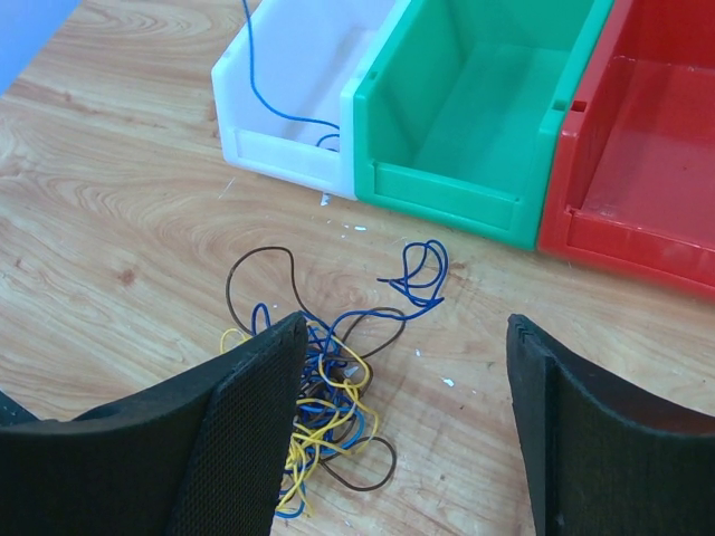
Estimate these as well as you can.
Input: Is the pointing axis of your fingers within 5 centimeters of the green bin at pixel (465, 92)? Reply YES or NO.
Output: NO
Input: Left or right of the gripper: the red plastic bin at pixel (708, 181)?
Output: Right
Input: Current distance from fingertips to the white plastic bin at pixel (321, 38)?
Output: 33.2 centimeters
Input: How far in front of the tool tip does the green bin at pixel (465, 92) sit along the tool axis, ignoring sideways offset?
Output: 25.0 centimeters
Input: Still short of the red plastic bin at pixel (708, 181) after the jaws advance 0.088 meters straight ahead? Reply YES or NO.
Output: YES
